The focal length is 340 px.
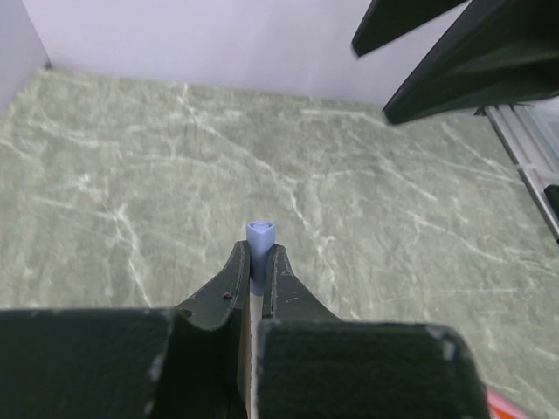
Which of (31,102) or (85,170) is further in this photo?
(31,102)

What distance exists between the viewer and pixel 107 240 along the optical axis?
13.55 inches

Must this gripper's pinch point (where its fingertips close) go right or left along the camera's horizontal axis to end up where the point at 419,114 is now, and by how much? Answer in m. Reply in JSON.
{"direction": "right", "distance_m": 0.079}

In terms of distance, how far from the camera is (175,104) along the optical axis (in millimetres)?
485

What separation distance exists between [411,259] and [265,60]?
0.355 m

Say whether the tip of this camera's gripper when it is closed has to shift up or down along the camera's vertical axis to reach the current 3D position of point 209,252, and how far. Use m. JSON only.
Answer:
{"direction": "down", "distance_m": 0.024}

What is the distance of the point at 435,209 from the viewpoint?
0.416m

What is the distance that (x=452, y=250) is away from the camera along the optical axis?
38.2 cm

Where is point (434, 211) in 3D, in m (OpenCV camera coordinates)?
(0.190, 0.000, 0.415)

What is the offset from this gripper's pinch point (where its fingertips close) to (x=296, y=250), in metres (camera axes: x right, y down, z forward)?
(0.025, 0.024, 0.211)

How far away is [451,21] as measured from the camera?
1.533ft

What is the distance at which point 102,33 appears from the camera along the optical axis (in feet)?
1.614

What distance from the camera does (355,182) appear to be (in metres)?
0.430

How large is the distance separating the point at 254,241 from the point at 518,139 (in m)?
0.554

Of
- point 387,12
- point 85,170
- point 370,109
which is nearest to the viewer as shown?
point 387,12

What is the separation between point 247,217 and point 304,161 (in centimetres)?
11.7

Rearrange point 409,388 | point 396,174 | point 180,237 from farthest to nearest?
point 396,174
point 180,237
point 409,388

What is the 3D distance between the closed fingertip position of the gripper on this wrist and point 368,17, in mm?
159

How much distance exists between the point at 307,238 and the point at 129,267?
181 millimetres

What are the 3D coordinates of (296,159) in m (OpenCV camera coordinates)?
(0.023, -0.068, 0.443)

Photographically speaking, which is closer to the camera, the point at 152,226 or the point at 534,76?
the point at 534,76

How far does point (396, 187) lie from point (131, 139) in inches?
13.46

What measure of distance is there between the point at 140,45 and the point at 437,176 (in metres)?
0.465

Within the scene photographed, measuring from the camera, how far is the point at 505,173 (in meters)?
0.472

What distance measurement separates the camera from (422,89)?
164mm

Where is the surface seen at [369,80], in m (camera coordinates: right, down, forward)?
(0.143, -0.206, 0.536)

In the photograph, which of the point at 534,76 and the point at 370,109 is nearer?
the point at 534,76
